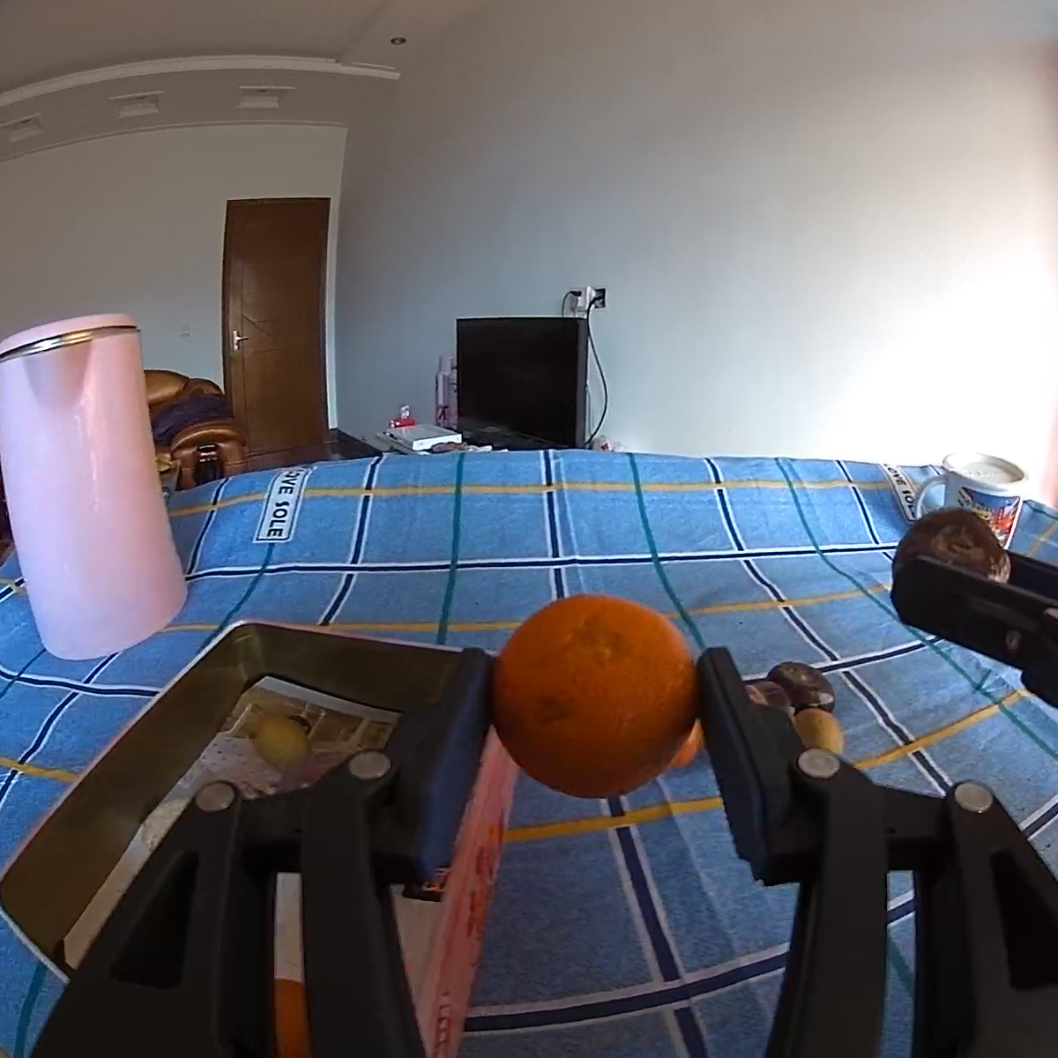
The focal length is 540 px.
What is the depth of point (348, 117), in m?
2.978
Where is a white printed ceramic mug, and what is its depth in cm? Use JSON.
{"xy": [984, 484], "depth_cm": 40.3}
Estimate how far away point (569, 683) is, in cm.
10.2
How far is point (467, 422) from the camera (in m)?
2.170
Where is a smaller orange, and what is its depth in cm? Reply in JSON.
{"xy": [597, 675], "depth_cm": 10.3}
